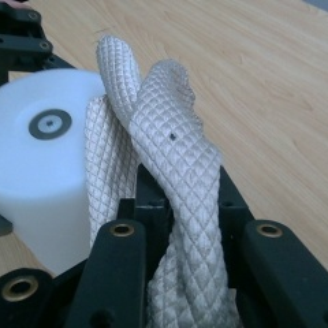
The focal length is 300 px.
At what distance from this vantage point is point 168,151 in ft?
0.28

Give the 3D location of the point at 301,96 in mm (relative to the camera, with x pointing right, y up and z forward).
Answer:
(147, 73, 323)

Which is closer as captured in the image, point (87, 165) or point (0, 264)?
point (87, 165)

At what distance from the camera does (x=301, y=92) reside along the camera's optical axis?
0.33m

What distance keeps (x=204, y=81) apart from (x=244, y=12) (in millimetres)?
166

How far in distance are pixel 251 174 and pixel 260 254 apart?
20.7 centimetres

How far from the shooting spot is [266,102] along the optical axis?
317mm

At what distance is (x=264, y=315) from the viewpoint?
0.204 ft

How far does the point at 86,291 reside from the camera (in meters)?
0.05

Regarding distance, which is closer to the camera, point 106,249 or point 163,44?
point 106,249

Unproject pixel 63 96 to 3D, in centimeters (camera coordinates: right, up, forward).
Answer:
(-4.9, 3.3, 14.4)

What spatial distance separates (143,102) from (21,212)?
7.1 centimetres

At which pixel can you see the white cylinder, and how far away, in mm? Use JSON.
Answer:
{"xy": [33, 169], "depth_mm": 120}

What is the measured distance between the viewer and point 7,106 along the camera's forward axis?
139 millimetres

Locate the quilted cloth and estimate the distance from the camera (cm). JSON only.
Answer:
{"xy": [174, 178], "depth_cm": 8.3}

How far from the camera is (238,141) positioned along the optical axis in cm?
28.5

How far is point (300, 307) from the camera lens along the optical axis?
4.9cm

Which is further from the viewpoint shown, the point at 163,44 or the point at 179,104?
the point at 163,44

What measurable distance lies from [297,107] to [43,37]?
0.826ft
